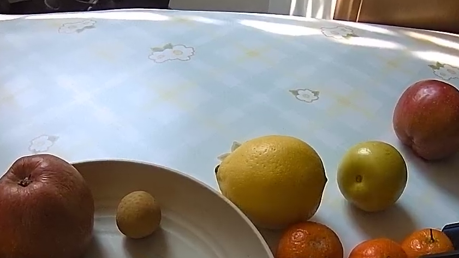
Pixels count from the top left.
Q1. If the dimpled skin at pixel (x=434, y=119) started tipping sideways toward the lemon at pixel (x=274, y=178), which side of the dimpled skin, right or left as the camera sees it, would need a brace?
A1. left

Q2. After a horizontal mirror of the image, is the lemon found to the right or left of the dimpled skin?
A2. right

